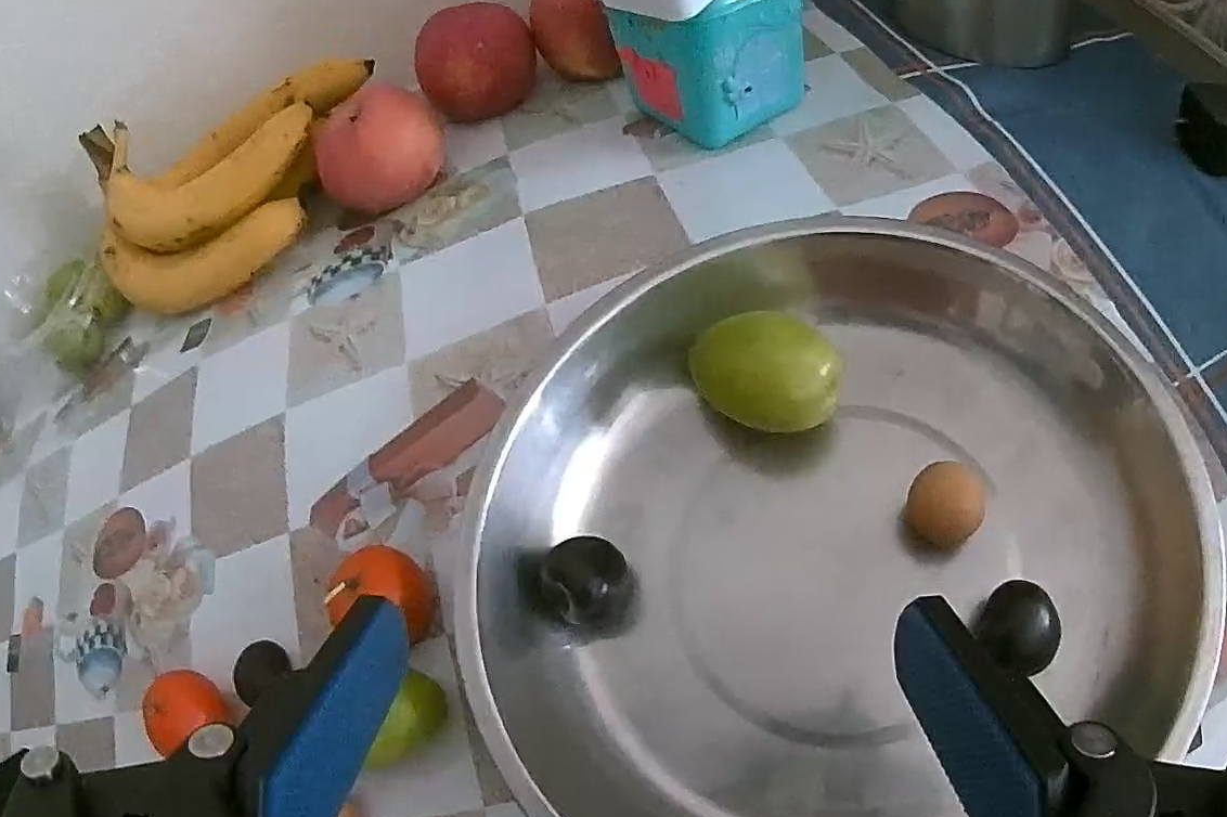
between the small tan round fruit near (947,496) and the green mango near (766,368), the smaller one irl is the small tan round fruit.
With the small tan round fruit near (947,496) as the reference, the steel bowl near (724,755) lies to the left in the picture.
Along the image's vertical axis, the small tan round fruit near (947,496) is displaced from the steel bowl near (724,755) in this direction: up.
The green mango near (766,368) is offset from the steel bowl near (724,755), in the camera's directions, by 1.4 cm to the right, 11.7 cm up and 2.5 cm forward.
